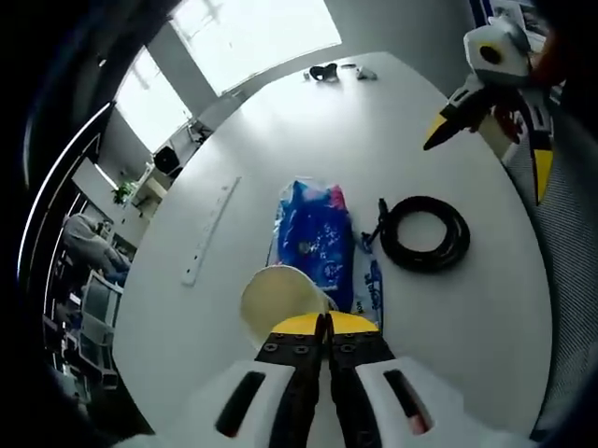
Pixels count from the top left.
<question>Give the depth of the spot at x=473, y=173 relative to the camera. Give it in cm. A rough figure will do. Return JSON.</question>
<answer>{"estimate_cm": 23}</answer>
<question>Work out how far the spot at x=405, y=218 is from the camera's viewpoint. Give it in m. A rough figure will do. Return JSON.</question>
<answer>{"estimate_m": 0.24}</answer>
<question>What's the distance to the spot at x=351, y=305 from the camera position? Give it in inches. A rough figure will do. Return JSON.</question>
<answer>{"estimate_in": 8}</answer>
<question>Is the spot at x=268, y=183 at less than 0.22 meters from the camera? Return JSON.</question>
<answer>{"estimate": false}</answer>
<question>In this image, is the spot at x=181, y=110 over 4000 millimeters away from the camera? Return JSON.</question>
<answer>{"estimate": false}</answer>
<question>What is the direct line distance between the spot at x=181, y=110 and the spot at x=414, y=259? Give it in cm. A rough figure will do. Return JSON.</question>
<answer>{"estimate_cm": 352}</answer>
